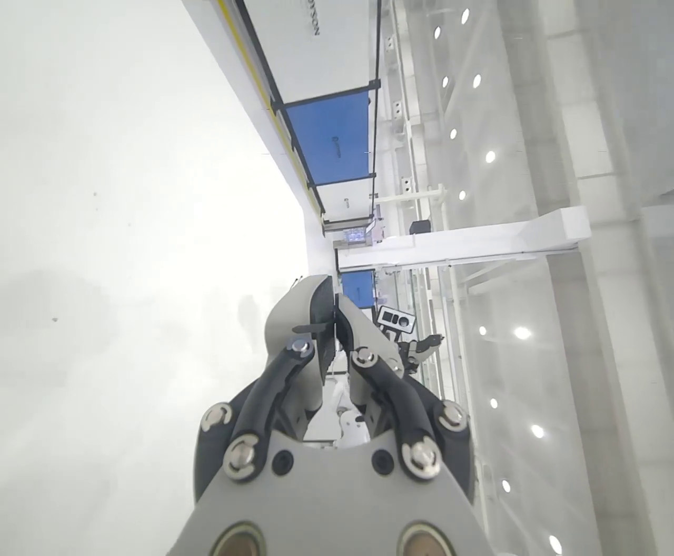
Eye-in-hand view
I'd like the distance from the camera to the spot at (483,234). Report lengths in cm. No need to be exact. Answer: I'd say 299 cm.
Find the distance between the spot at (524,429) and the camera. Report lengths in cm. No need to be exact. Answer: It's 326 cm away.
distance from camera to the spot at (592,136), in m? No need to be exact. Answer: Somewhere near 2.47 m.
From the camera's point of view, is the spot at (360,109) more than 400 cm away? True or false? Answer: False.
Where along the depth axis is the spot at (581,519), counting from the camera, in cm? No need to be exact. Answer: It's roughly 264 cm from the lens.
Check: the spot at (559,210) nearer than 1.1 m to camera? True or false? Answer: False.
